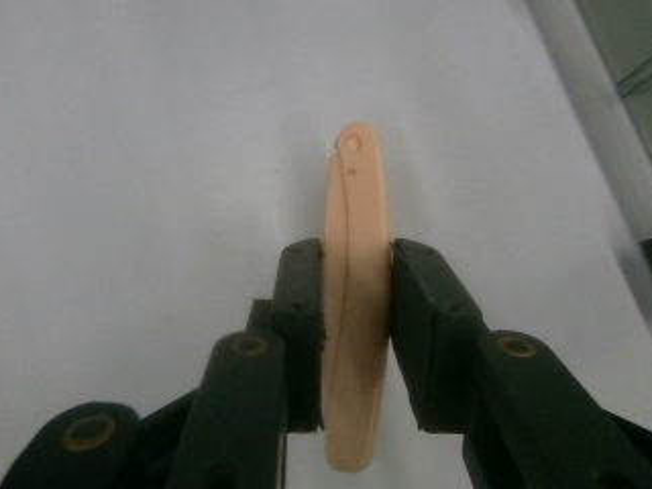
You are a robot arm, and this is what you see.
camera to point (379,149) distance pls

85 mm

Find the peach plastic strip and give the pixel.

(355,296)

